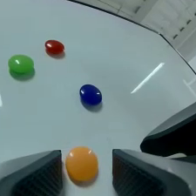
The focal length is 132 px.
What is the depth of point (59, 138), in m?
0.114
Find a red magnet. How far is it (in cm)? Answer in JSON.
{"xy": [54, 47], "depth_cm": 17.5}
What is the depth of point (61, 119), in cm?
12.7
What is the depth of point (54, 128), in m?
0.118
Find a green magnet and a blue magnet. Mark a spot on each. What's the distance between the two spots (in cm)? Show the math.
Green magnet: pixel (21, 65), depth ~ 13.3 cm
Blue magnet: pixel (89, 95), depth ~ 14.5 cm
Gap across the image ~ 8.0 cm
Depth gap = 14.5 - 13.3 = 1.2 cm
Total distance = sqrt(gap across the image**2 + depth gap**2) = sqrt(8.0**2 + 1.2**2) = 8.1 cm
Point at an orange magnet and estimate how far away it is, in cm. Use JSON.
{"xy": [82, 166], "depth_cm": 11.0}
